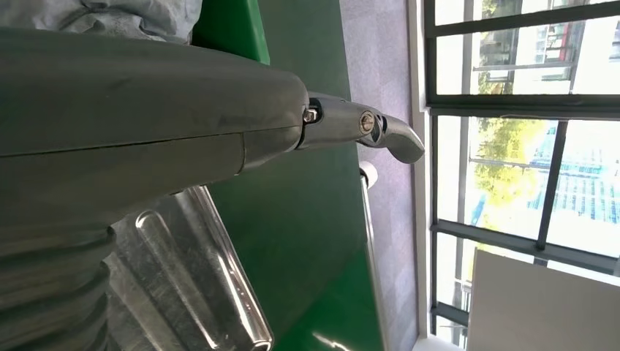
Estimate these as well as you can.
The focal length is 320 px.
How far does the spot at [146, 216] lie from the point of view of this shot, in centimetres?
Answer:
About 29.3 cm.
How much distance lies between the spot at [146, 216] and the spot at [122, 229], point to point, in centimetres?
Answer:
About 2.3 cm.
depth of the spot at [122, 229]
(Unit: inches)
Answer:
About 11.0 in.
